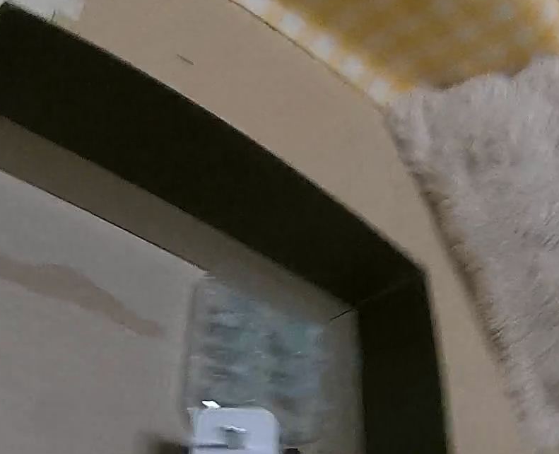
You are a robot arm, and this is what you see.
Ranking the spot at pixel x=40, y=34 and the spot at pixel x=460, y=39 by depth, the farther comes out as the spot at pixel x=460, y=39.
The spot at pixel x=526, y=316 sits 41.1 cm from the camera.
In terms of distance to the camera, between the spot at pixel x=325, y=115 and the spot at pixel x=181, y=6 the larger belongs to the spot at pixel x=325, y=115.
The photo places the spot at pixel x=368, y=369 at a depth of 22.5 cm.
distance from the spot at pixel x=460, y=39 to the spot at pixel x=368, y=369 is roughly 36.1 cm
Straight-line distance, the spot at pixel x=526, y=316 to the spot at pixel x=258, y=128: 27.1 cm.
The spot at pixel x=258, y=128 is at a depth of 33.4 cm.
